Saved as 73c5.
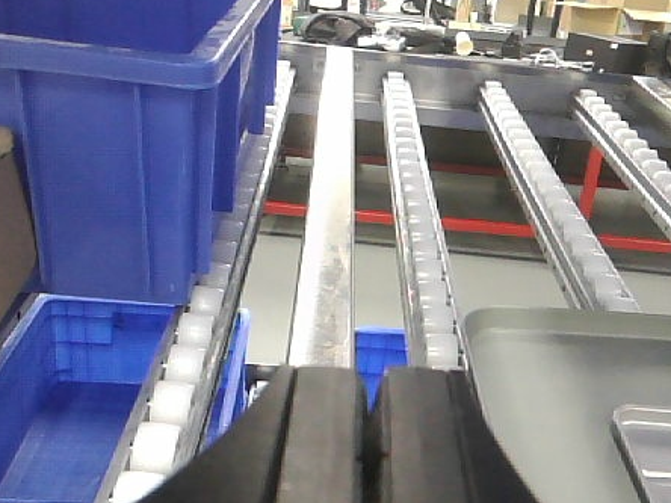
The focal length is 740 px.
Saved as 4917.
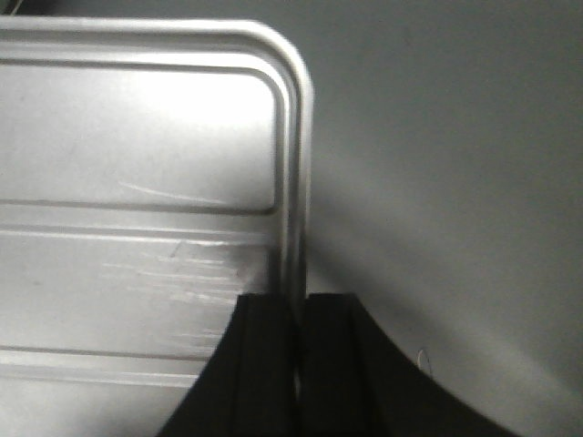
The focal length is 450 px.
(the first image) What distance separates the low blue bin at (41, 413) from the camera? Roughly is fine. 1.33 m
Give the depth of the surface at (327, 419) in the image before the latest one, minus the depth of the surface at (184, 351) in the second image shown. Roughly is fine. -0.04 m
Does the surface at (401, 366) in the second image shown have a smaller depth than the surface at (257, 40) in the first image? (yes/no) yes
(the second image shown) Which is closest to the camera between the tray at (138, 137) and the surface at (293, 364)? the surface at (293, 364)
